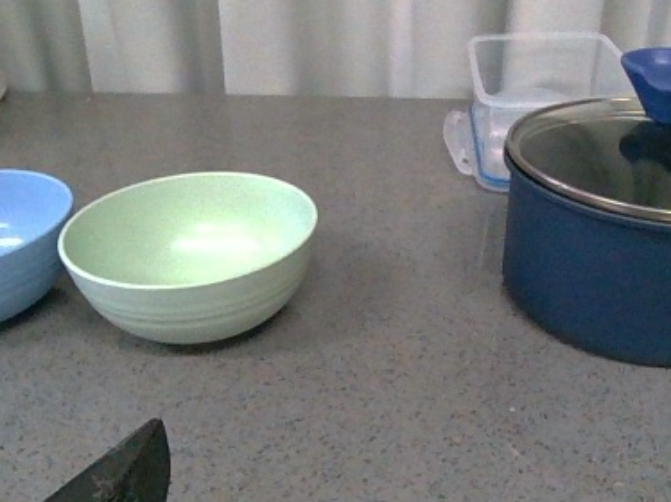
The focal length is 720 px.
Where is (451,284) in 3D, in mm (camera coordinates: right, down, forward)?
(71, 20, 432)

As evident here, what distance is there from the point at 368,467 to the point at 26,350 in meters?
0.203

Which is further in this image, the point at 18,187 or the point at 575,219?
the point at 18,187

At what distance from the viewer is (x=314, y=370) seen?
1.197ft

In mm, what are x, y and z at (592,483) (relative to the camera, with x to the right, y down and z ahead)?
(108, 98, 288)

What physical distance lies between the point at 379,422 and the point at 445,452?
0.115 feet

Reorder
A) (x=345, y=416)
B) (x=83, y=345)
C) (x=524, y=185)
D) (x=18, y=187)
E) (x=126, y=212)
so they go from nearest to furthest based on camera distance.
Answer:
(x=345, y=416) → (x=524, y=185) → (x=83, y=345) → (x=126, y=212) → (x=18, y=187)

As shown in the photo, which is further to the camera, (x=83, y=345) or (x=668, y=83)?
(x=83, y=345)

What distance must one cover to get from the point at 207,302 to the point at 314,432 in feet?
0.263

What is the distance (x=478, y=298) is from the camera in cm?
41.6

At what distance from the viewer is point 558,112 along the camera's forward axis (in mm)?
423

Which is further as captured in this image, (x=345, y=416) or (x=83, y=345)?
(x=83, y=345)

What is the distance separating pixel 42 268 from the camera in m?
0.392

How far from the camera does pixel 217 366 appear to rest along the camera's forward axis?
1.214 ft

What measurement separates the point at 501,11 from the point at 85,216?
506 mm

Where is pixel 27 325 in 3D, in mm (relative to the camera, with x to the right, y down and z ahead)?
(-172, 42, 411)

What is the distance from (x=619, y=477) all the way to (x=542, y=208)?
0.441 feet

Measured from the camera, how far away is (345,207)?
534 millimetres

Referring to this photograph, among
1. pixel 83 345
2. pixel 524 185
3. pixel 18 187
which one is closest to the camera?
pixel 524 185

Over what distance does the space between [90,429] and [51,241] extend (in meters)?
0.110

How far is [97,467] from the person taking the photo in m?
0.088

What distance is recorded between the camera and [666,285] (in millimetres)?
324

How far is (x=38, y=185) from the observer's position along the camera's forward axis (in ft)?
1.505
